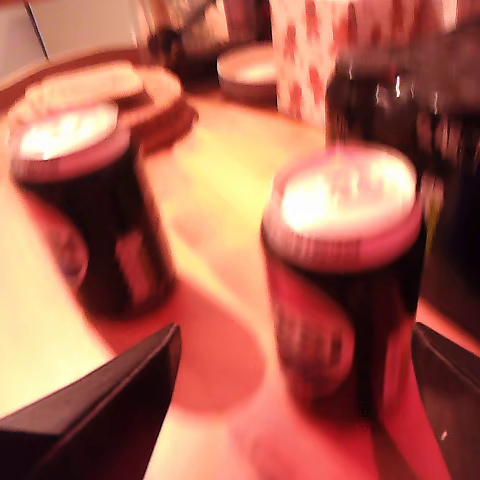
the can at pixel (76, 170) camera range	21.7 cm
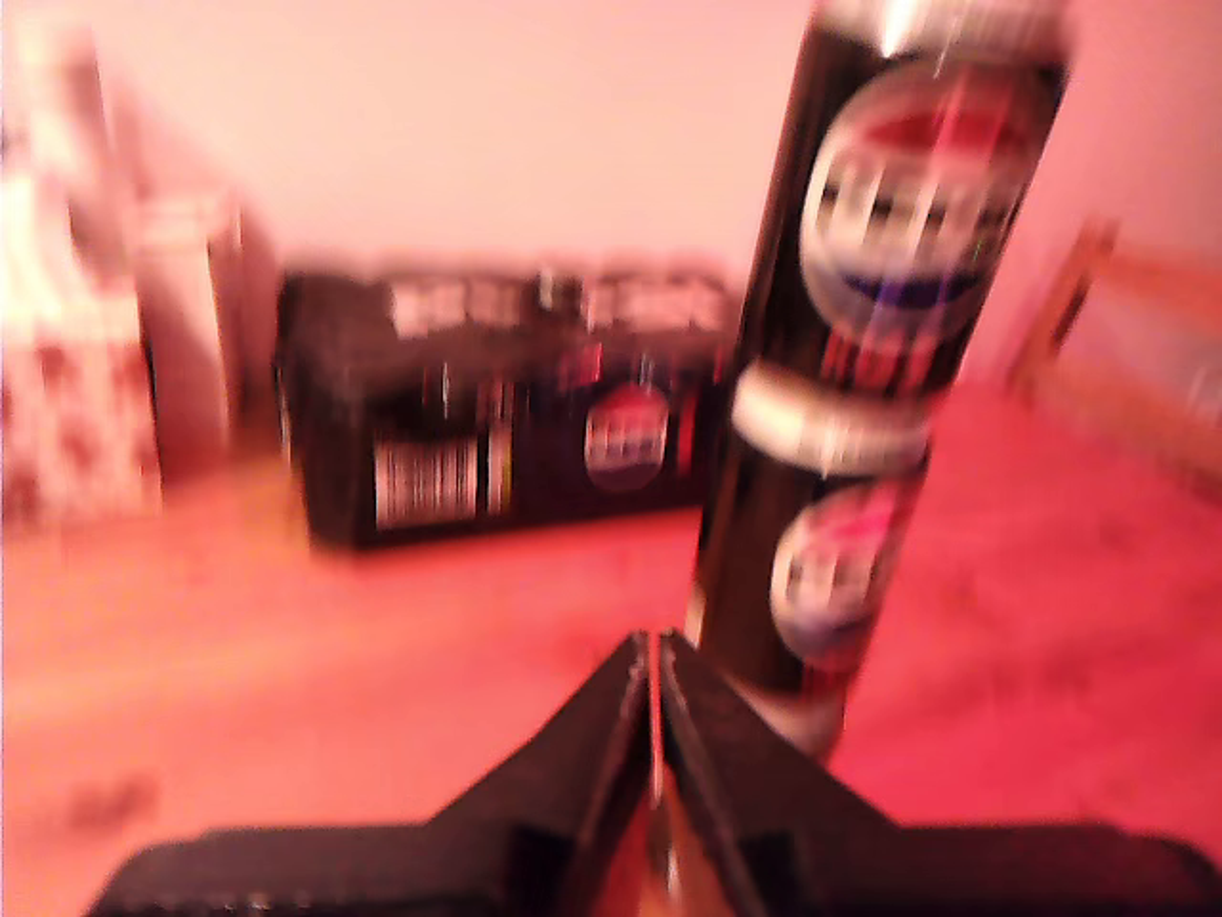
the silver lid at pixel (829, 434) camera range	24.0 cm
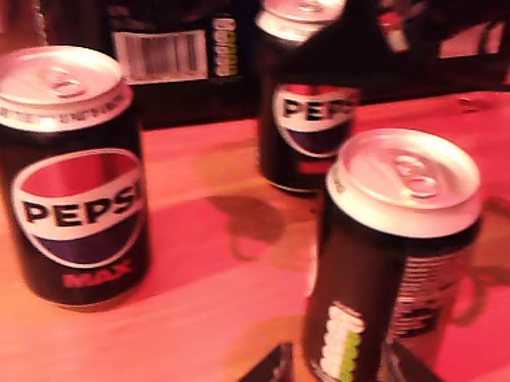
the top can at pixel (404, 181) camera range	22.4 cm
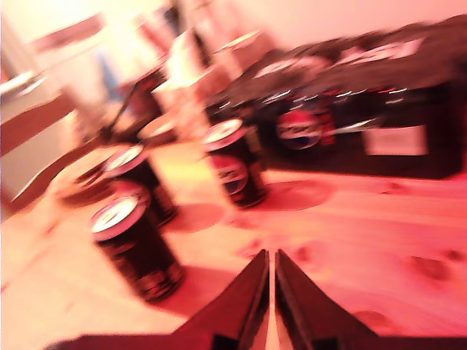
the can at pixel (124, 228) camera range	37.9 cm
